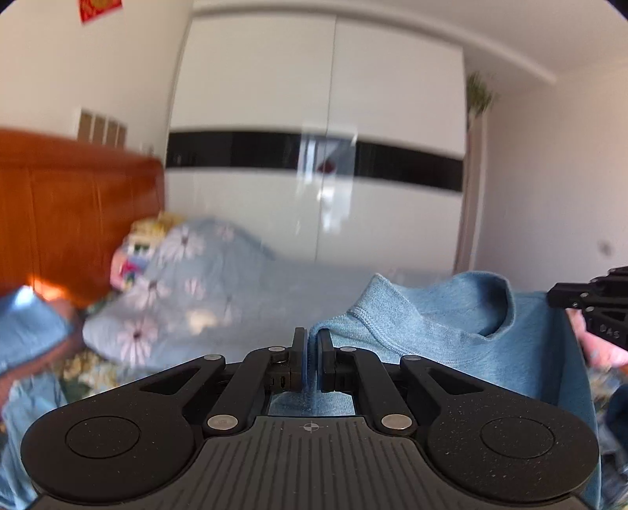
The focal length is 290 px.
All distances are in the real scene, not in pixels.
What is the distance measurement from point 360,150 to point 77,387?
1.884m

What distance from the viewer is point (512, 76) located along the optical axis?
1.850 metres

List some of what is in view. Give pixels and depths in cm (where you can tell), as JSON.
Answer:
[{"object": "grey flowered quilt", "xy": [188, 282], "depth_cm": 95.8}, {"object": "orange wooden headboard", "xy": [70, 212], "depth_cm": 73.0}, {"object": "black band", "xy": [322, 157]}]

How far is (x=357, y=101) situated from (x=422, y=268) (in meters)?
1.237

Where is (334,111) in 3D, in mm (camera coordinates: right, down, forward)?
(151, -1028, 1717)

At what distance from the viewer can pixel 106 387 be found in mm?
508

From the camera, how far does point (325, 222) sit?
74.11 inches

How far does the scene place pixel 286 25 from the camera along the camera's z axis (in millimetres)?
1539

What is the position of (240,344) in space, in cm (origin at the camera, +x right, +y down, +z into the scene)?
(-17.0, 18.1, 68.6)

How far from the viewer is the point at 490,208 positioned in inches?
118.49

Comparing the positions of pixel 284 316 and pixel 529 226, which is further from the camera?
pixel 529 226

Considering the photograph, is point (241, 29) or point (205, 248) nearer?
point (205, 248)

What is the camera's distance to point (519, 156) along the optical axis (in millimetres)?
2381

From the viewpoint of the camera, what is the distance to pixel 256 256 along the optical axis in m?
1.527

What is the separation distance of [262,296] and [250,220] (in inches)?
36.11

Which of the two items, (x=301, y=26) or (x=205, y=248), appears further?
(x=301, y=26)

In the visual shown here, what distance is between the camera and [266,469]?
0.047m

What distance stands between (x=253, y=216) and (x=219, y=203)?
0.795 feet
